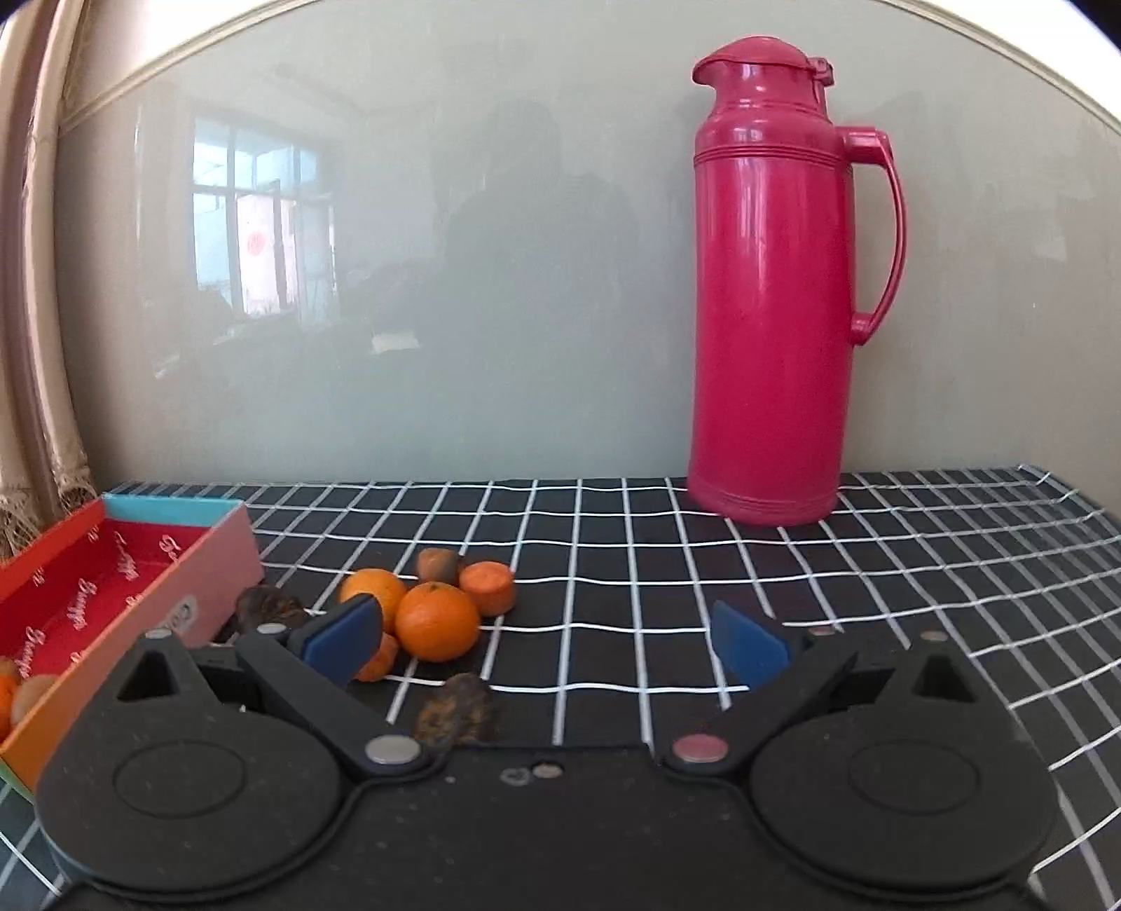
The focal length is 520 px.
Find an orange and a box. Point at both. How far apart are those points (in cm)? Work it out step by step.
Orange: at (438, 618), depth ≈ 24.4 cm
Box: at (122, 567), depth ≈ 31.5 cm
Difference in the image plane ≈ 29.5 cm
Depth difference = 31.5 - 24.4 = 7.1 cm
Distance = √(difference in the image plane² + depth difference²) = √(29.5² + 7.1²) = 30.3 cm
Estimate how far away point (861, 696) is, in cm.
7.4
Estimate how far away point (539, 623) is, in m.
0.283
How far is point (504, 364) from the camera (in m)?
0.469
